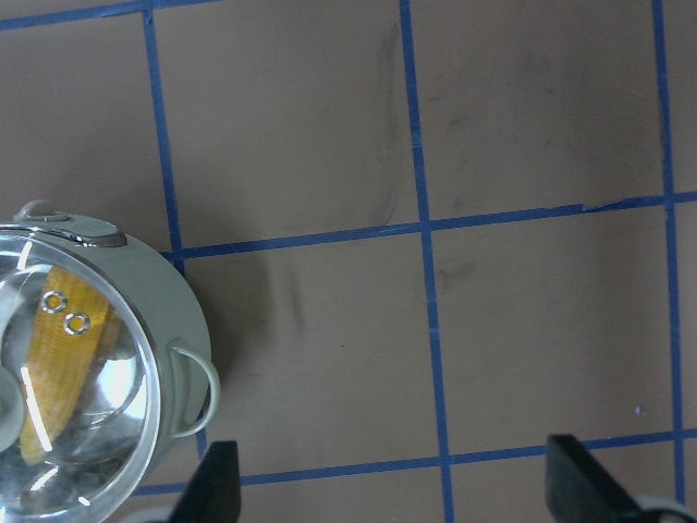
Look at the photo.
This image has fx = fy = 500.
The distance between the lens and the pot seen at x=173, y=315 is 41.1 cm.
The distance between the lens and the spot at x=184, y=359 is 39.2 cm.
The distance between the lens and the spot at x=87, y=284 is 40.7 cm.
